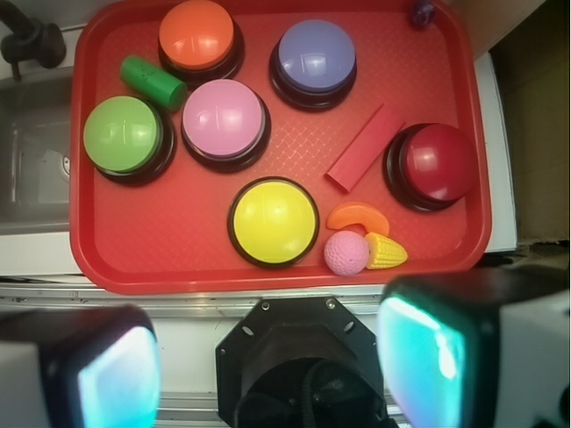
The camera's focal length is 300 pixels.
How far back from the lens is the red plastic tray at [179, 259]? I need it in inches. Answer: Roughly 11.1 in
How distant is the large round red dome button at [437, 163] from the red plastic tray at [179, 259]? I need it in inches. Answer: Roughly 10.0 in
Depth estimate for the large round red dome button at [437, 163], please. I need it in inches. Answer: Roughly 10.1 in
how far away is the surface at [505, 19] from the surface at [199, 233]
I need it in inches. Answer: Roughly 14.1 in
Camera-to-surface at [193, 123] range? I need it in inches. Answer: Roughly 10.2 in
